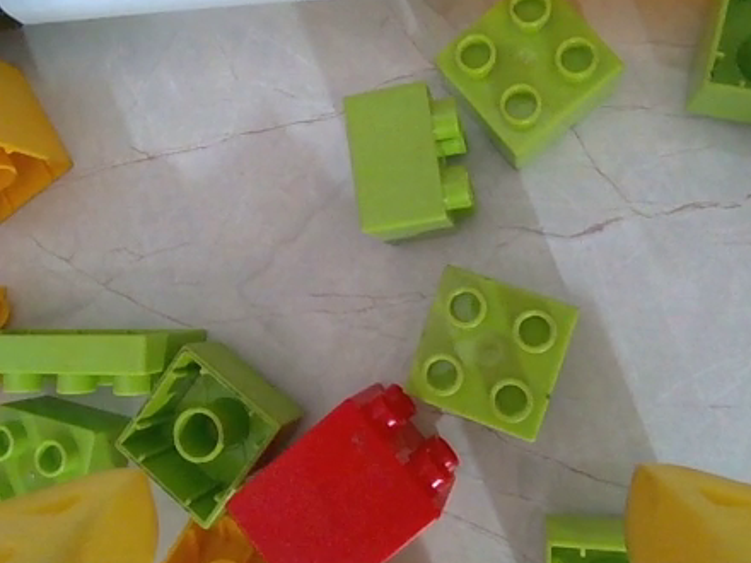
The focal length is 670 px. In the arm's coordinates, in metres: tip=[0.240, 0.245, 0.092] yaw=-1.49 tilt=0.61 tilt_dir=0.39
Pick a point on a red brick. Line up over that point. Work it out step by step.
Red brick: at (343, 495)
Where the gripper would land: (453, 424)
Gap right in the picture ≈ -0.020 m
Gap up in the picture ≈ -0.011 m
Picture right, in the arm's axes = (cos(yaw), sin(yaw)) = (cos(-1.49), sin(-1.49)) = (0.081, -0.997)
Picture up, in the arm's axes = (-sin(yaw), cos(yaw)) = (0.997, 0.081)
Move = gap right · picture right + gap up · picture up = -0.020 · (0.081, -0.997) + (-0.011) · (0.997, 0.081) = (-0.013, 0.019) m
Goal = tip + move = (0.240, 0.245) + (-0.013, 0.019) = (0.227, 0.264) m
Distance to move = √((-0.013)² + 0.019²) = 0.023 m
Already lined up (within 0.02 m)? 0.023 ≥ 0.02, so no
